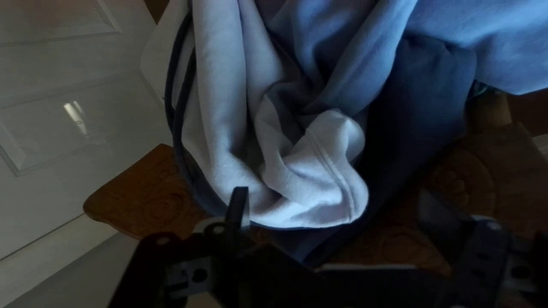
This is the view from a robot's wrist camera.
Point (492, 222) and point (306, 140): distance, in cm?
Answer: 10.2 cm
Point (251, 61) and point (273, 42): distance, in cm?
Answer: 3.1 cm
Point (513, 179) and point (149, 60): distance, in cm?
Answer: 32.9 cm
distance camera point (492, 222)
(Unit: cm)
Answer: 11.7 cm
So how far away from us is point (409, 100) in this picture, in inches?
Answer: 9.1 in
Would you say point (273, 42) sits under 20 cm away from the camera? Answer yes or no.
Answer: No
